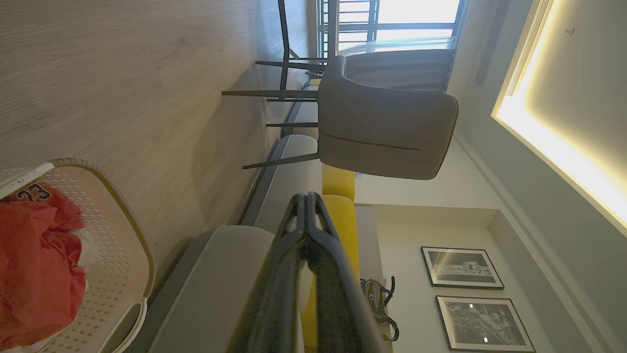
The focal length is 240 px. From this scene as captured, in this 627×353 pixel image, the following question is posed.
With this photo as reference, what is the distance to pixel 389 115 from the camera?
0.949m

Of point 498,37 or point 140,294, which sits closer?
point 140,294

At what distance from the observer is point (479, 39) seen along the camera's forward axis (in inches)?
131.57

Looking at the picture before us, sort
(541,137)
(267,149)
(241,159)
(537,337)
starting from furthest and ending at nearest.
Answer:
(541,137), (537,337), (267,149), (241,159)

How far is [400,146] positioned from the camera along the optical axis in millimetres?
985

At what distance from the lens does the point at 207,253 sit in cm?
67.4

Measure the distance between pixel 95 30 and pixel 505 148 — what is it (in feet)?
12.696

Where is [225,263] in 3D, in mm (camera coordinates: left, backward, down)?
(237, -651, 262)

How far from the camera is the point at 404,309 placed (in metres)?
2.231

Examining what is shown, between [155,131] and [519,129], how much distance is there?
3340 mm

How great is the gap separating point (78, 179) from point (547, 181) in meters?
3.441

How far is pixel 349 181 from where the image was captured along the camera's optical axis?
98.74 inches

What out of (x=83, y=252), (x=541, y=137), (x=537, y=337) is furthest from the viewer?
(x=541, y=137)

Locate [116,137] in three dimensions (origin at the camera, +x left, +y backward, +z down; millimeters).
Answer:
(446, -531, -71)

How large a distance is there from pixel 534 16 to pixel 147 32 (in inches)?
135.74

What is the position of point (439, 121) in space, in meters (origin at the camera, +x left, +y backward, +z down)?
(-0.480, -0.892, -0.175)

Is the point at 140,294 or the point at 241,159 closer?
the point at 140,294

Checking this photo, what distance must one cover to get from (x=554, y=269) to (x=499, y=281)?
0.499m

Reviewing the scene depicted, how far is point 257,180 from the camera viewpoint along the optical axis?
145.8 cm

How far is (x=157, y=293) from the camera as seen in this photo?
64.3 cm

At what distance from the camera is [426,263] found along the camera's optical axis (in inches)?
103.81

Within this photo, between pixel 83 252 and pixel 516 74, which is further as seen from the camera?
pixel 516 74

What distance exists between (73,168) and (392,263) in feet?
9.363
